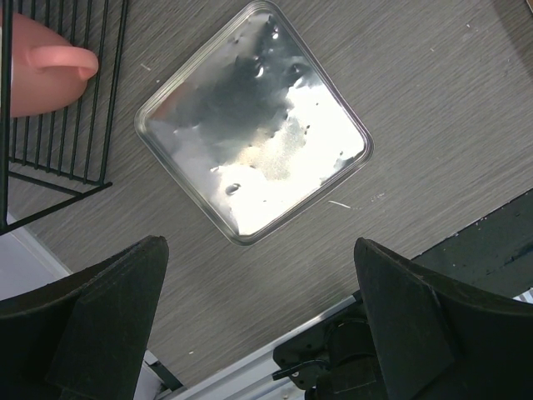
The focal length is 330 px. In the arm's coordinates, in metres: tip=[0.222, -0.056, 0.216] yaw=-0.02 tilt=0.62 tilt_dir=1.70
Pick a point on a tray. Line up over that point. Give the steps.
Tray: pixel (251, 127)
Where the gripper would land: (281, 168)
Offset right in the image: about -0.032 m
Offset up in the image: about 0.041 m
Image right, in the arm's axes = (cos(yaw), sin(yaw)) = (cos(-0.02), sin(-0.02)) = (1.000, -0.020)
Image up, in the arm's axes = (-sin(yaw), cos(yaw)) = (0.020, 1.000)
Move = offset right * image right + offset up * image up = -0.032 * (1.000, -0.020) + 0.041 * (0.020, 1.000) = (-0.031, 0.042) m
Goal = tip + move = (0.222, -0.056) + (-0.031, 0.042) = (0.191, -0.014) m
Length of the move = sqrt((-0.031)^2 + 0.042^2) = 0.052 m
Lined up before the move (within 0.02 m)? 0.052 >= 0.02, so no
